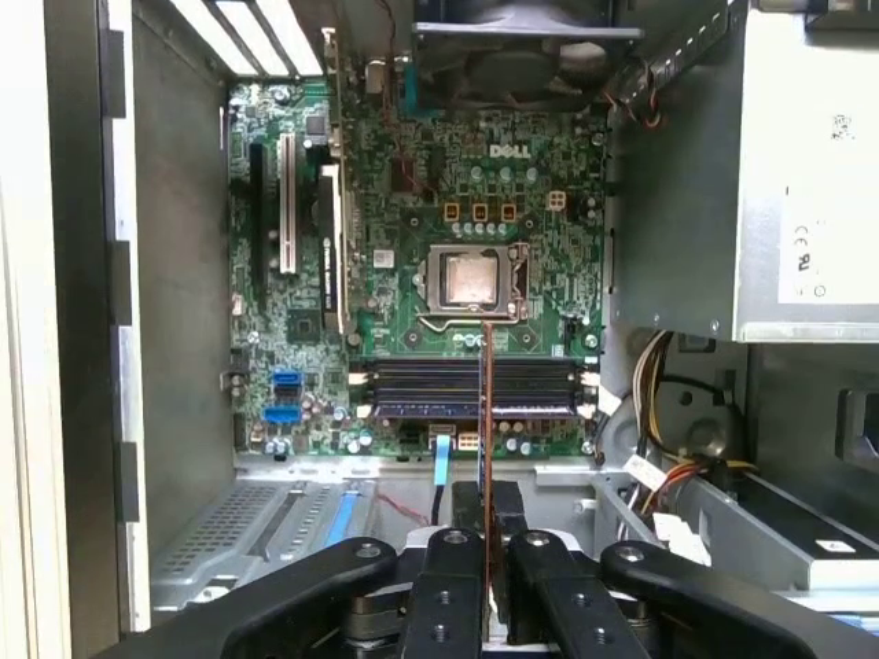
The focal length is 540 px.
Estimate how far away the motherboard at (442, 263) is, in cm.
35.4
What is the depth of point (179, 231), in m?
0.292
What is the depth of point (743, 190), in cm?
21.5
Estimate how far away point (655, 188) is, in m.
0.297
